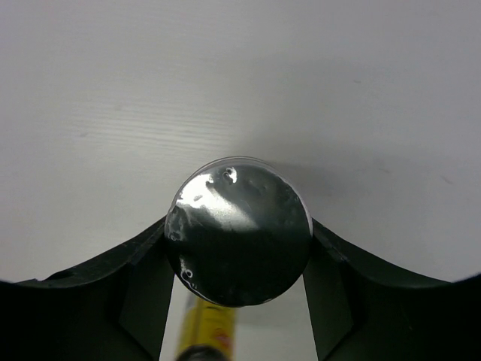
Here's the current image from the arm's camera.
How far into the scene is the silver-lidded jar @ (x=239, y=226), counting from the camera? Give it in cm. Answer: Somewhere near 10.8 centimetres.
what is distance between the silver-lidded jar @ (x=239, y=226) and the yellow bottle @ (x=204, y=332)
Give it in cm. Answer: They're about 14.3 centimetres apart.
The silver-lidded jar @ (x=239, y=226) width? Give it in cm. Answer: About 5.3 centimetres, judging by the image.
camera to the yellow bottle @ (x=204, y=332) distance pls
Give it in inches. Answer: Around 8.4 inches.
